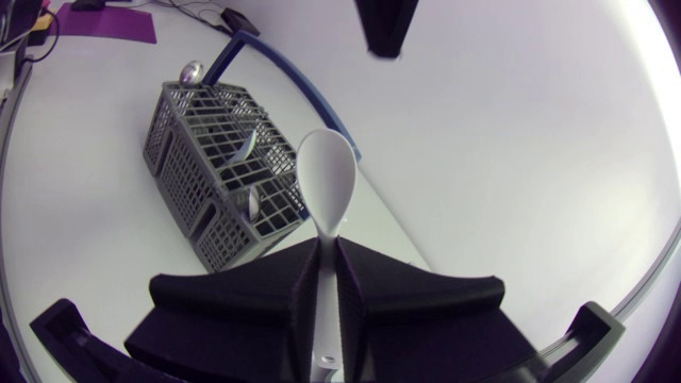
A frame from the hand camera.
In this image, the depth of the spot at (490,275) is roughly 24.4 inches.
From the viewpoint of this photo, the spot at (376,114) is 30.1 inches away.
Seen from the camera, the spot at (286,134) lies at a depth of 24.0 inches.
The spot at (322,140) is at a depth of 4.1 inches.
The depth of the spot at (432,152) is 27.2 inches.
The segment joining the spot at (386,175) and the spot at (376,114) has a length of 8.0 inches.
